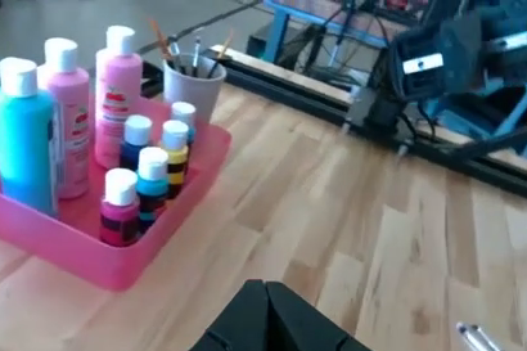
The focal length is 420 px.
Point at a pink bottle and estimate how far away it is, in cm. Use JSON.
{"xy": [63, 79], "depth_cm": 38.3}
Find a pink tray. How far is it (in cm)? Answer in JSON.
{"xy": [61, 239], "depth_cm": 36.3}
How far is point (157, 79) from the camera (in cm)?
70.6
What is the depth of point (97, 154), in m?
0.520
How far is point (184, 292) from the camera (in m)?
0.407
